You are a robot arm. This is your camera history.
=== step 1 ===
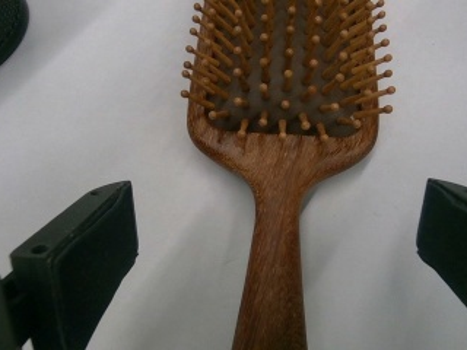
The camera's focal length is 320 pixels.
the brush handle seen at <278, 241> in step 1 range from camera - 11.7 centimeters.
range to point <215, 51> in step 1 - 13.0 centimeters.
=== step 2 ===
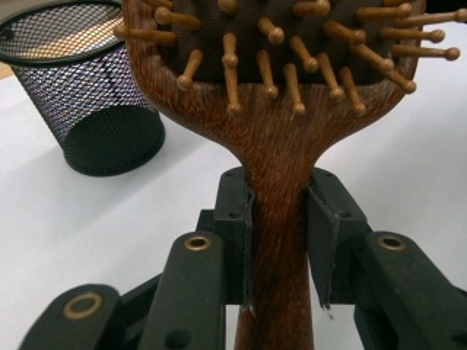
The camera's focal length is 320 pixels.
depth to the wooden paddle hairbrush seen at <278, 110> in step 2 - 8.5 centimeters.
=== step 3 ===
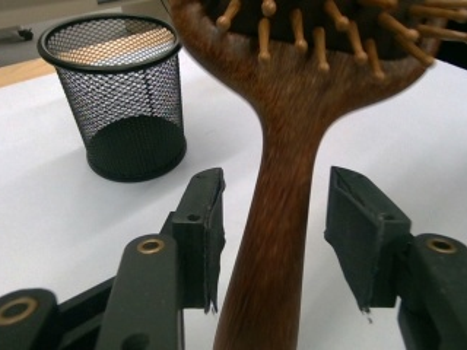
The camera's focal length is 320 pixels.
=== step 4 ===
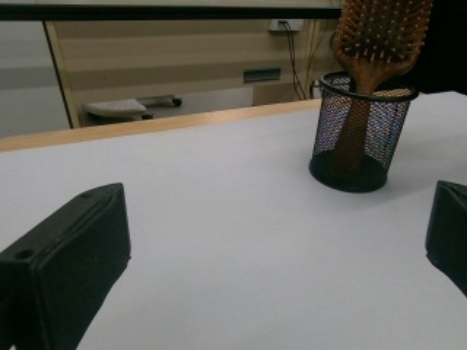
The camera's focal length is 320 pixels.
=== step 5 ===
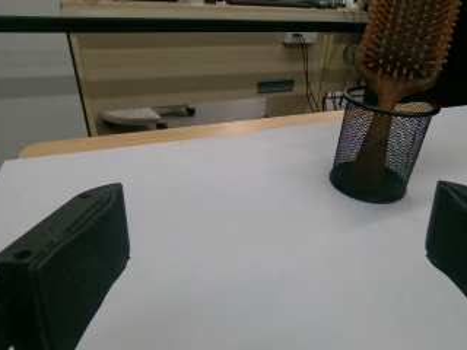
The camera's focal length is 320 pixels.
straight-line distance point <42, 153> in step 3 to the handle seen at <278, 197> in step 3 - 25.5 centimeters.
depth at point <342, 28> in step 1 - 12.7 centimeters.
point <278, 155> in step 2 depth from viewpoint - 8.7 centimeters.
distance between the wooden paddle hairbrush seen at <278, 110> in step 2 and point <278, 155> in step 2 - 1.2 centimeters.
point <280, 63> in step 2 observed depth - 8.1 centimeters.
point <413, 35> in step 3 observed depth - 7.5 centimeters.
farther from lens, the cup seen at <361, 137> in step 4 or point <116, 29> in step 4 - Point <116, 29> in step 4.
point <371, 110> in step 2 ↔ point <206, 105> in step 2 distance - 4.5 centimeters.
